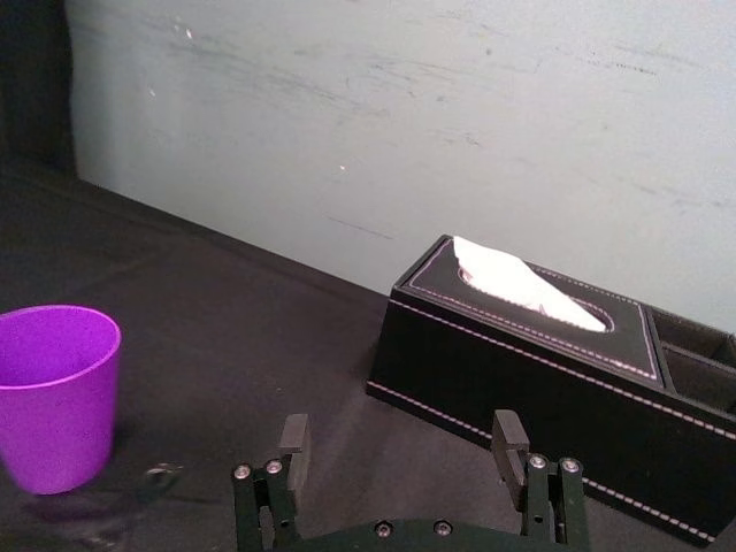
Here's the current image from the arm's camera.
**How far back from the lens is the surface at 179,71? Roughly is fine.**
I'd say 77 cm.

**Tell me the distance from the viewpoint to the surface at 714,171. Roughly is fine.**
Depth: 53 cm.

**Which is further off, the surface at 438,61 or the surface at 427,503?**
The surface at 438,61 is further away.

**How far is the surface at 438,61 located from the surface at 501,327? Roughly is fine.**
Around 46 cm, point to point.

